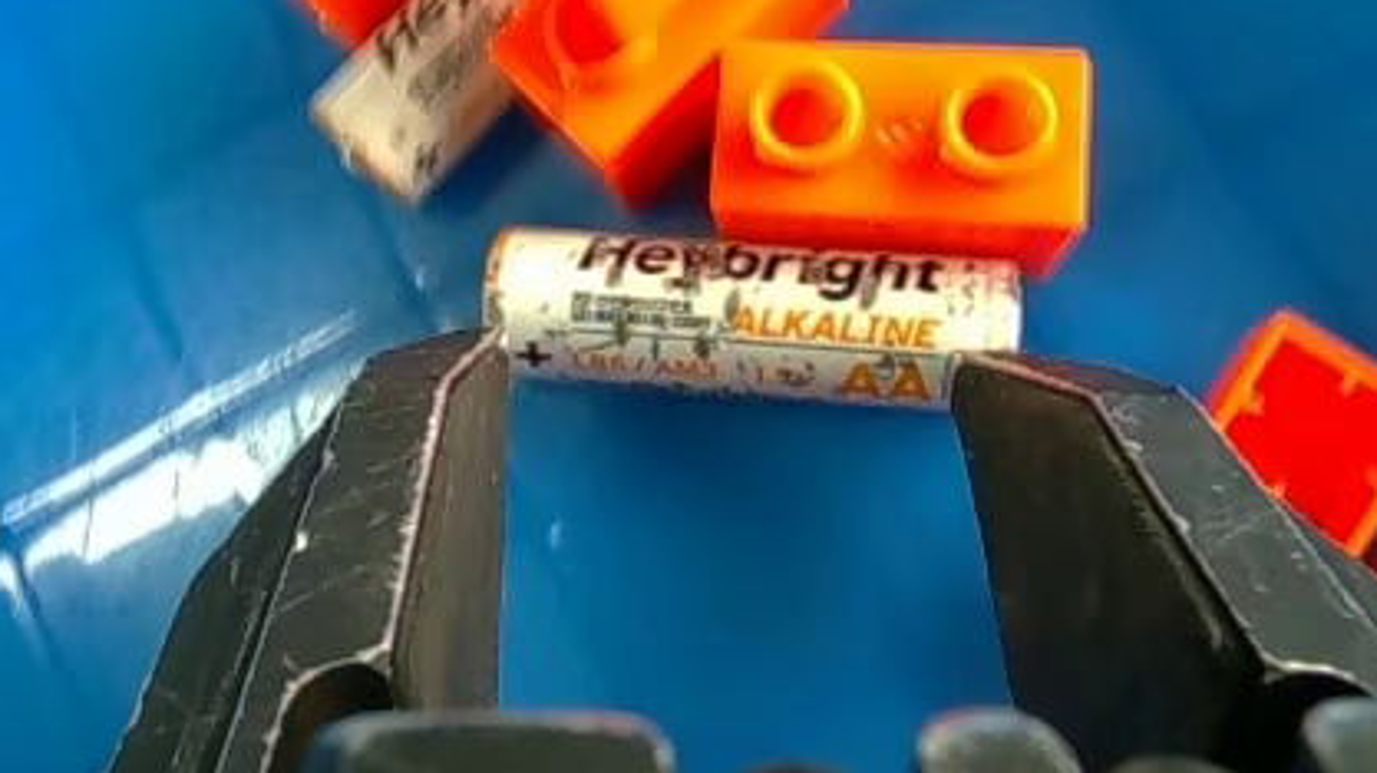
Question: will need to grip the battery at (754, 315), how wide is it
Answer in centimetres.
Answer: 1.4

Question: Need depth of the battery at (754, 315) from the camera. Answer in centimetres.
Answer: 11.7

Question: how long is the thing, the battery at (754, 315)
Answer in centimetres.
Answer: 4.9

